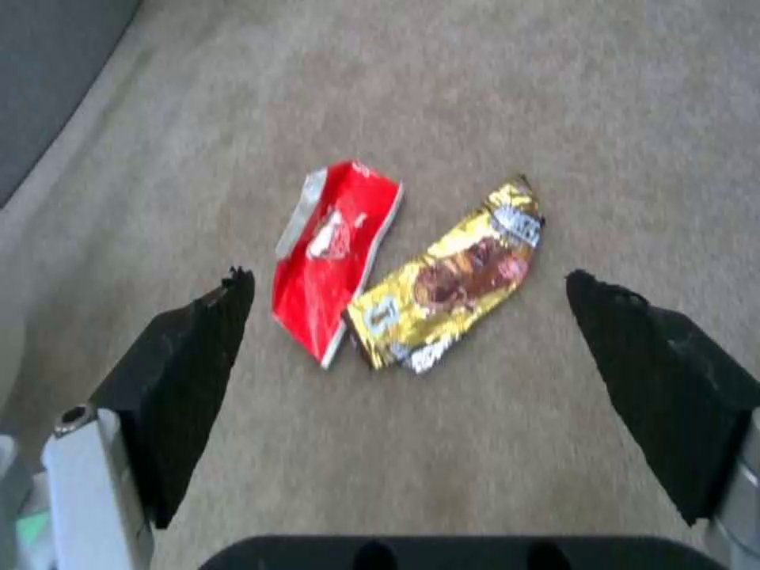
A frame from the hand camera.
A gripper closing on the red wrapper at (341, 218) needs an opening of about 86 millimetres.
